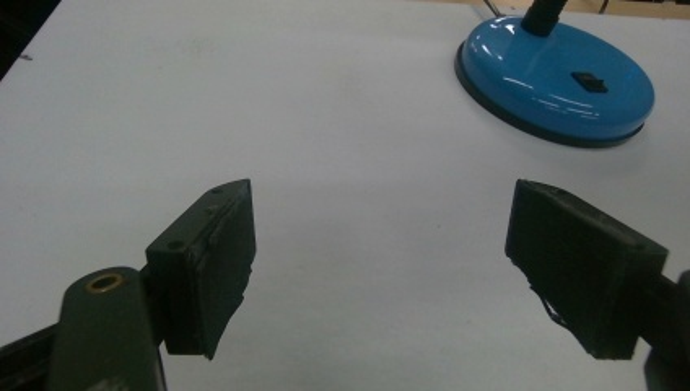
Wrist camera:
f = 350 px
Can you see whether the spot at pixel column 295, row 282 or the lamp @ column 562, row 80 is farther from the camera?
the lamp @ column 562, row 80
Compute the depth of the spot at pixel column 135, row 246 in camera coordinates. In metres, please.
0.147 metres
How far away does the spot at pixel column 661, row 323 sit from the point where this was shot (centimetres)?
6.1 centimetres
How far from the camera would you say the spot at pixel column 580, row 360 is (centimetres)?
14.2 centimetres
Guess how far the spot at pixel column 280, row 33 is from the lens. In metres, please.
0.276 metres
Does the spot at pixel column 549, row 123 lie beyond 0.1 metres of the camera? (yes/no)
yes
